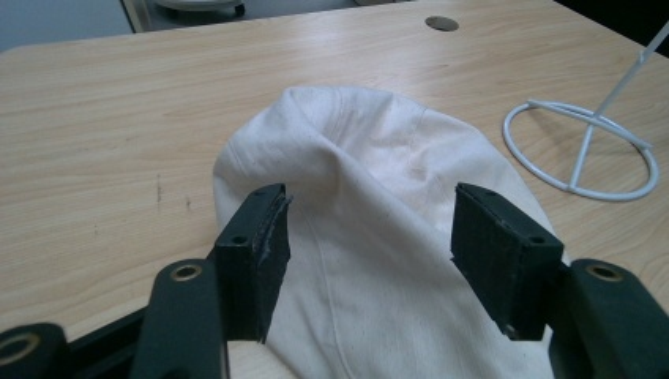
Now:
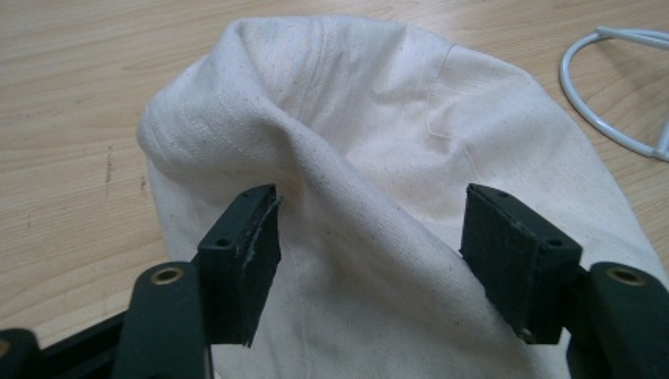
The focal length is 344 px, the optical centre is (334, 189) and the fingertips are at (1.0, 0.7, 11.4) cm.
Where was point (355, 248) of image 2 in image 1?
[373, 229]
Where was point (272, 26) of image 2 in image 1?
[309, 92]
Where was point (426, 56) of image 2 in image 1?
[408, 115]
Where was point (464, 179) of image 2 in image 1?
[436, 199]
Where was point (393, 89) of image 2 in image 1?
[385, 137]
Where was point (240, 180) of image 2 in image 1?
[292, 189]
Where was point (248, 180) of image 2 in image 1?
[300, 190]
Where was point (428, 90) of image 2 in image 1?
[409, 139]
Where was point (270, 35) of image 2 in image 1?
[309, 98]
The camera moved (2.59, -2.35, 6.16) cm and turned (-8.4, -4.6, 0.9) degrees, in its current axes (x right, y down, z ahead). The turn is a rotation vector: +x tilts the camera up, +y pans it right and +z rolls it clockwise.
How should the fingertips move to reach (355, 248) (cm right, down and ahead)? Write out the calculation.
Same point in image 1: (373, 229)
Lens distortion: small
Corrected for the turn = (373, 229) rotated by (8.4, 4.6, -0.9) degrees = (401, 178)
Disparity in y = 178 - 248 = -70 px
Pixels from centre = 178 - 189 = -11 px
Depth = (focal length · move down - pixels from centre · move ahead) / disparity = (344 · (-2.35) - (-11) · 6.16) / (-70) = (-808.4 - (-67.76)) / (-70) = -740.64 / (-70) = 10.6 cm
Right of the camera = (x - centre x) · depth / focal length = (355 - 334) · 10.6 / 344 = 0.6 cm
Down from the camera = (y - centre y) · depth / focal length = (248 - 189) · 10.6 / 344 = 1.8 cm
From the fingertips = (right, down, depth) - fingertips = (0.6, 1.8, 10.6) - (1.0, 0.7, 11.4) = (-0.4, 1.1, -0.8) cm
Between the fingers? yes
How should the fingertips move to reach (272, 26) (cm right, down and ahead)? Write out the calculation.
Same point in image 1: (309, 92)
Lens distortion: small
Corrected for the turn = (309, 92) rotated by (8.4, 4.6, -0.9) degrees = (334, 35)
Disparity in x = 334 - 272 = 62 px
Pixels from centre = 334 - 334 = 0 px
Depth = (focal length · move right - pixels from centre · move ahead) / disparity = (344 · 2.59 - 0 · 6.16) / 62 = (890.96 - 0) / 62 = 890.96 / 62 = 14.4 cm
Right of the camera = (x - centre x) · depth / focal length = (272 - 334) · 14.4 / 344 = -2.6 cm
Down from the camera = (y - centre y) · depth / focal length = (26 - 189) · 14.4 / 344 = -6.8 cm
From the fingertips = (right, down, depth) - fingertips = (-2.6, -6.8, 14.4) - (1.0, 0.7, 11.4) = (-3.6, -7.5, 3.0) cm
Between the fingers? no
